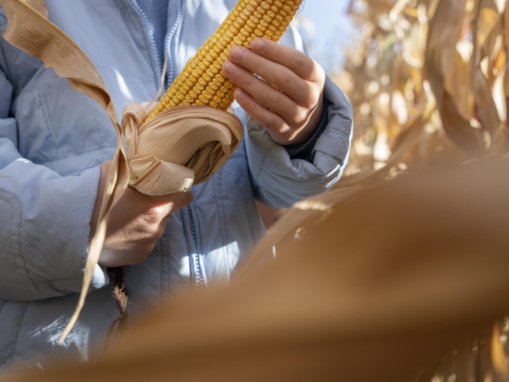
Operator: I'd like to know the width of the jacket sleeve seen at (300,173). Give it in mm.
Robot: About 106 mm
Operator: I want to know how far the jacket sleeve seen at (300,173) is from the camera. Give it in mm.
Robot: About 461 mm
